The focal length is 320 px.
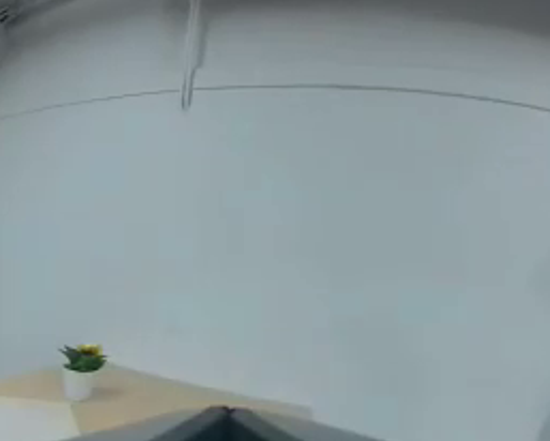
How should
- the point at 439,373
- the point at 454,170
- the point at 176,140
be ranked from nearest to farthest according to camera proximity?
1. the point at 439,373
2. the point at 454,170
3. the point at 176,140

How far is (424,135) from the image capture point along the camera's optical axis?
4.352 ft

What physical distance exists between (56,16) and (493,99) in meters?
2.858

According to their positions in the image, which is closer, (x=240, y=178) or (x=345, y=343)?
(x=345, y=343)

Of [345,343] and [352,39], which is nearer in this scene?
[345,343]

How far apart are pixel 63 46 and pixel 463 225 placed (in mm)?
2565

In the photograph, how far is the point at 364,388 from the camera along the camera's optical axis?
3.660 feet

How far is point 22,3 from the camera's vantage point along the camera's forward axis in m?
1.838

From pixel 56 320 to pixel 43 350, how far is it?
18.7cm

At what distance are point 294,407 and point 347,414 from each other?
0.209 metres

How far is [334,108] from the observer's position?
1.411m

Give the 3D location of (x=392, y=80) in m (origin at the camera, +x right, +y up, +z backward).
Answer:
(0.541, 0.638, -1.412)

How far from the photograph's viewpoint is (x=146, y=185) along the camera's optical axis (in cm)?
144.5

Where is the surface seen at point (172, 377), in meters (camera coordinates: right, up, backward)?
(-0.423, -0.662, -1.217)

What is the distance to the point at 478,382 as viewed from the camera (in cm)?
106.0

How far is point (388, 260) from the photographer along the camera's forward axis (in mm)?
1221

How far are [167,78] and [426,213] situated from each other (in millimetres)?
1399

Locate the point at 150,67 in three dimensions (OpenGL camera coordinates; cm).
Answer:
(-66.0, 85.5, -162.5)

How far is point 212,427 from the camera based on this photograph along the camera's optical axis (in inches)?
3.62

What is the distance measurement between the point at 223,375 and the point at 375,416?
0.613m

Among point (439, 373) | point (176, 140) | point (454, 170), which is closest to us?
point (439, 373)

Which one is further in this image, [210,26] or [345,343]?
[210,26]

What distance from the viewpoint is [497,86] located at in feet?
4.406
